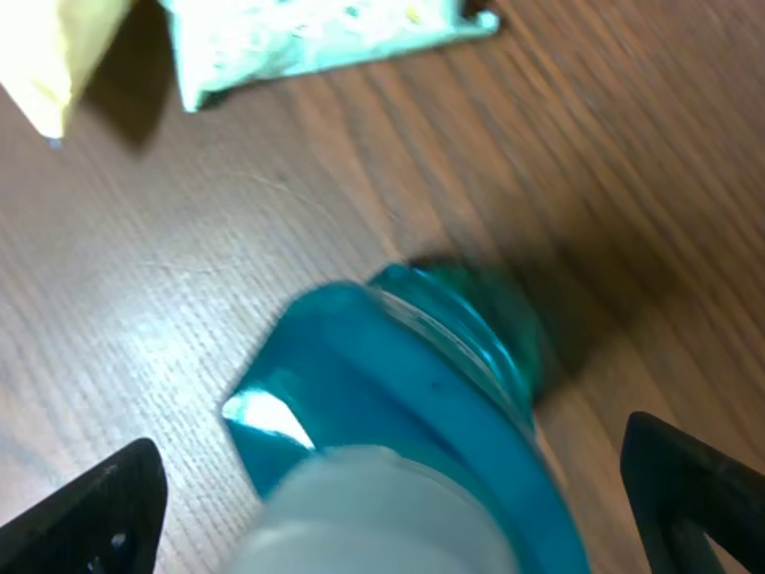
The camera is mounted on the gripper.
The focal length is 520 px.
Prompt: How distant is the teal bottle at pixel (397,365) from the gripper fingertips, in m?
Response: 0.030 metres

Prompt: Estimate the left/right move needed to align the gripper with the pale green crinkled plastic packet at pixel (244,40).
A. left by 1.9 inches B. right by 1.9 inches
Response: A. left by 1.9 inches

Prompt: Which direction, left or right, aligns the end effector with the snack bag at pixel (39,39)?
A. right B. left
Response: B. left

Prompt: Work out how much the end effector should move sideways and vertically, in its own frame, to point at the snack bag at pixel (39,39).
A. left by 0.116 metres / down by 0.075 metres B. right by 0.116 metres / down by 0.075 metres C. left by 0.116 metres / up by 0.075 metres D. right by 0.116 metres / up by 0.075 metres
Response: C. left by 0.116 metres / up by 0.075 metres

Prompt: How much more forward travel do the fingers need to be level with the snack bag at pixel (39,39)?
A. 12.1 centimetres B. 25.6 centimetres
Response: A. 12.1 centimetres

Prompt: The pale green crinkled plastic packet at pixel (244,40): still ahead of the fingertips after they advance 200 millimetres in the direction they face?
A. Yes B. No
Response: B. No

